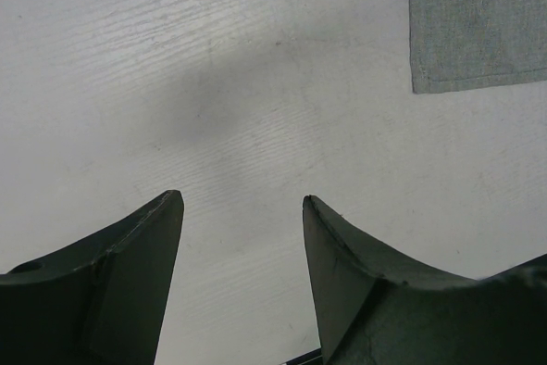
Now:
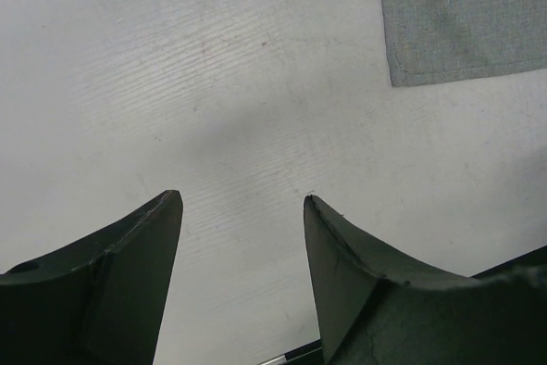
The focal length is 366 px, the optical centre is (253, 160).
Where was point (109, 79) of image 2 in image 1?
[100, 80]
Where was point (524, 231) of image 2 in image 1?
[529, 239]
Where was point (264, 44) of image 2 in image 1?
[278, 43]
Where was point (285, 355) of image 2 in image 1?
[287, 363]
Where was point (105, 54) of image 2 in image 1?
[96, 51]
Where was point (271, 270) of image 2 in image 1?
[276, 283]
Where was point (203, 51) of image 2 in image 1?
[209, 50]
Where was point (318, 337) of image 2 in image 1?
[319, 343]
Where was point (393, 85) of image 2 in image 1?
[415, 92]
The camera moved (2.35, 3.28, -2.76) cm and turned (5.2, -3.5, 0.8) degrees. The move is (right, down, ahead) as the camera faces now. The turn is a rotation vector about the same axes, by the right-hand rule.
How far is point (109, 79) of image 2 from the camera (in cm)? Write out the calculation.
Match in image 1: (100, 80)
Lens distortion: small
With the camera's turn undone = (100, 80) rotated by (-5.2, 3.5, -0.8) degrees = (127, 118)
Shift in y = 118 - 79 = 39 px
Pixels from centre = 118 - 160 = -42 px
Depth = (focal length * move down - pixels from centre * move ahead) / shift = (366 * 3.28 - (-42) * (-2.76)) / 39 = (1200.48 - 115.92) / 39 = 1084.56 / 39 = 27.8 cm
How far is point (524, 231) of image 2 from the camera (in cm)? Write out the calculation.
Match in image 1: (529, 239)
Lens distortion: small
With the camera's turn undone = (529, 239) rotated by (-5.2, 3.5, -0.8) degrees = (575, 275)
Shift in x = 575 - 524 = 51 px
Pixels from centre = 575 - 253 = 322 px
Depth = (focal length * move right - pixels from centre * move ahead) / shift = (366 * 2.35 - 322 * (-2.76)) / 51 = (860.1 - (-888.72)) / 51 = 1748.82 / 51 = 34.3 cm
